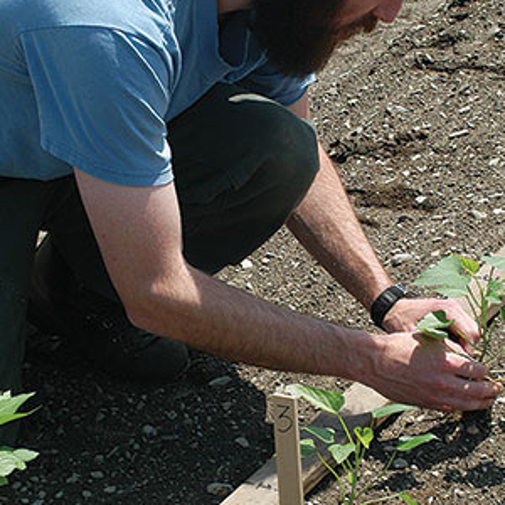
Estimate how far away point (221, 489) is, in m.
2.645
